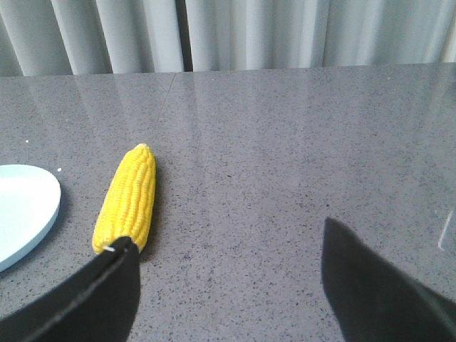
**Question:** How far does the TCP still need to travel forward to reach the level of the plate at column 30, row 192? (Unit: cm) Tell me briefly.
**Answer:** Approx. 29.1 centimetres.

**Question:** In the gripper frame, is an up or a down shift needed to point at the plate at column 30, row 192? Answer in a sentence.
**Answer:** The gripper should go down.

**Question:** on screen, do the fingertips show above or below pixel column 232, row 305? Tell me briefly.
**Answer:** In the image, the fingertips are above pixel column 232, row 305.

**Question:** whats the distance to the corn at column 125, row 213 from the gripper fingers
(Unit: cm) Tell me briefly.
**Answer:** Something like 24.5 centimetres.

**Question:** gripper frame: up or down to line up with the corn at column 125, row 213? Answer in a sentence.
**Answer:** It's down.

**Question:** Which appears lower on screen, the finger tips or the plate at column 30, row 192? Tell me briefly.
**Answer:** In the image, the finger tips appear lower than the plate at column 30, row 192.

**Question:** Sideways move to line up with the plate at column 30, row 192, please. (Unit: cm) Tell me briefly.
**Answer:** Close to 24.2 centimetres left.

